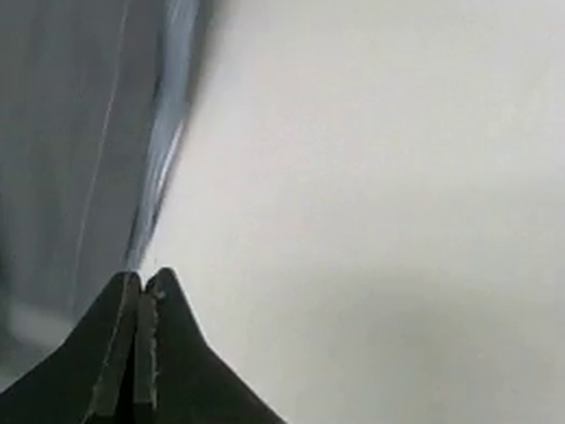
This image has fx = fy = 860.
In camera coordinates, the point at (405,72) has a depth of 10 inches.
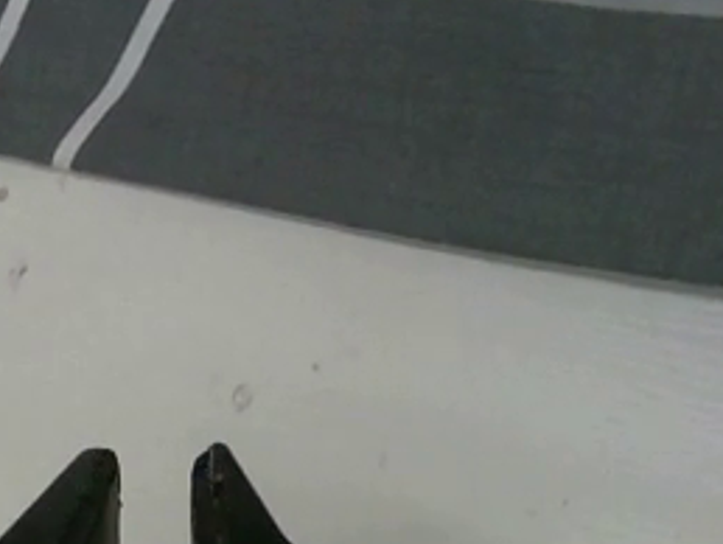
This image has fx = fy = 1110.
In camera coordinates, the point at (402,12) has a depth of 12 inches.
